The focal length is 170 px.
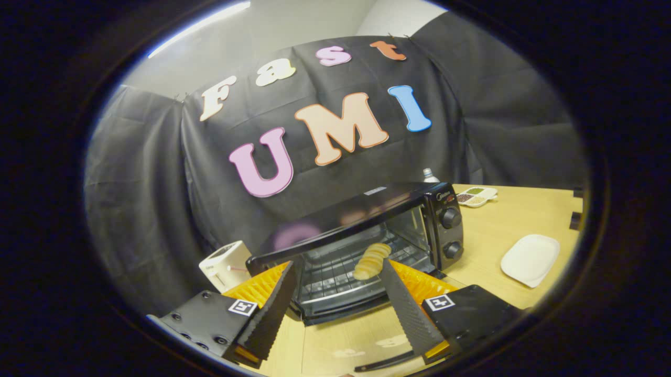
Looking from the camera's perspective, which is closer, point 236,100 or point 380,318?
point 380,318

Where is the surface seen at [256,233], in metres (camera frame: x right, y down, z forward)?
(-0.389, 0.207, 0.729)

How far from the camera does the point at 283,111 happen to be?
0.670 meters

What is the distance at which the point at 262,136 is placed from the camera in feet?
2.211

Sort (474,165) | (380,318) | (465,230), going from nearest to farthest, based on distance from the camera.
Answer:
1. (380,318)
2. (465,230)
3. (474,165)

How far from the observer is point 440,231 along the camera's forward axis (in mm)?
225

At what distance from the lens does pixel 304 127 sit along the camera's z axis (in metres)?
0.688

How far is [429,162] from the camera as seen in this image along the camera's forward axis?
0.761m

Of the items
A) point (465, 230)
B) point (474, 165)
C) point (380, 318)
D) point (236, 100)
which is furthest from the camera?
point (474, 165)

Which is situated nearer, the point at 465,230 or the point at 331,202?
the point at 465,230

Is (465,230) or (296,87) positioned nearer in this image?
(465,230)

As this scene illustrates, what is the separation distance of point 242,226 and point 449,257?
0.813 m

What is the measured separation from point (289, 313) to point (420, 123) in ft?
3.158

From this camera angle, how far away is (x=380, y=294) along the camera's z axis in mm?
233

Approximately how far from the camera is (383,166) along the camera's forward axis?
0.743 m

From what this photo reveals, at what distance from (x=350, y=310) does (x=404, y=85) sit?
1082 mm

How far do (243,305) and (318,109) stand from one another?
802 millimetres

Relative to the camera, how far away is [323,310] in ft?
0.728

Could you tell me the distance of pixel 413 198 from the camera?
218mm

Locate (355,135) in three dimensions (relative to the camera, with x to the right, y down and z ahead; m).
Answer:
(0.077, -0.304, 0.714)

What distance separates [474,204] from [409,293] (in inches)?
20.98

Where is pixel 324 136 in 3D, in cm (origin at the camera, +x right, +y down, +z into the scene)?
(-6.1, -28.9, 70.1)

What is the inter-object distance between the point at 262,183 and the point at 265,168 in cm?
7.5
